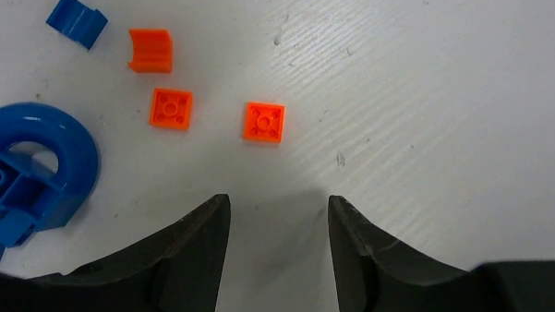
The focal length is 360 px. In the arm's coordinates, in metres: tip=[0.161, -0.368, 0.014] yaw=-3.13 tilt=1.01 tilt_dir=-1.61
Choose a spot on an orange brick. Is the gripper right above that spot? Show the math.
Orange brick: at (171, 105)
Going straight down, the gripper lands at: (283, 203)
Error right in the image ≈ -0.048 m
Error up in the image ≈ 0.042 m
Image right, in the arm's axes = (cos(yaw), sin(yaw)) = (cos(-3.13), sin(-3.13)) = (-1.000, -0.012)
Image up, in the arm's axes = (-sin(yaw), cos(yaw)) = (0.012, -1.000)
Move = error right × image right + error up × image up = -0.048 × (-1.000, -0.012) + 0.042 × (0.012, -1.000) = (0.049, -0.041) m
New position = tip + move = (0.161, -0.368) + (0.049, -0.041) = (0.210, -0.409) m
Distance to move = √(0.049² + (-0.041)²) = 0.064 m
Lined up (within 0.02 m)? 0.064 ≥ 0.02, so no
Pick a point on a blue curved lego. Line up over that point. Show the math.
Blue curved lego: at (40, 199)
Going straight down, the gripper lands at: (283, 203)
Error right in the image ≈ -0.094 m
Error up in the image ≈ 0.002 m
Image right, in the arm's axes = (cos(yaw), sin(yaw)) = (cos(-3.13), sin(-3.13)) = (-1.000, -0.012)
Image up, in the arm's axes = (-sin(yaw), cos(yaw)) = (0.012, -1.000)
Move = error right × image right + error up × image up = -0.094 × (-1.000, -0.012) + 0.002 × (0.012, -1.000) = (0.094, -0.001) m
New position = tip + move = (0.161, -0.368) + (0.094, -0.001) = (0.255, -0.369) m
Distance to move = √(0.094² + (-0.001)²) = 0.094 m
Lined up to begin with (within 0.02 m)? 0.094 ≥ 0.02, so no
